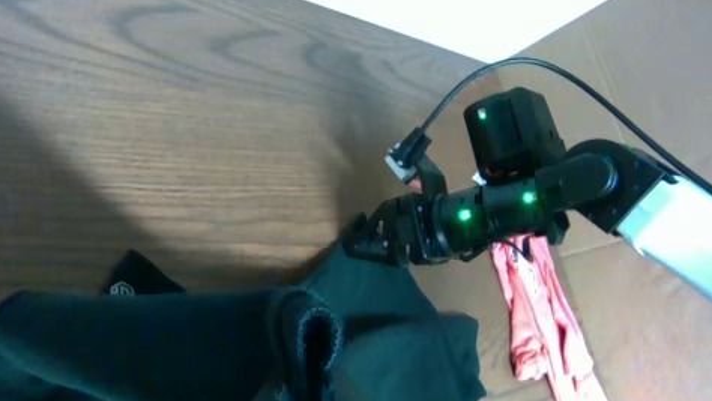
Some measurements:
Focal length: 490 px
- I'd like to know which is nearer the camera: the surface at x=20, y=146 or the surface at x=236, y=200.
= surface at x=20, y=146
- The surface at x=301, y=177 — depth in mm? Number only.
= 536
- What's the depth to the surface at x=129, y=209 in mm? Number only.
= 382
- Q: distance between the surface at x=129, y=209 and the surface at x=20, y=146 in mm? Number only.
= 90
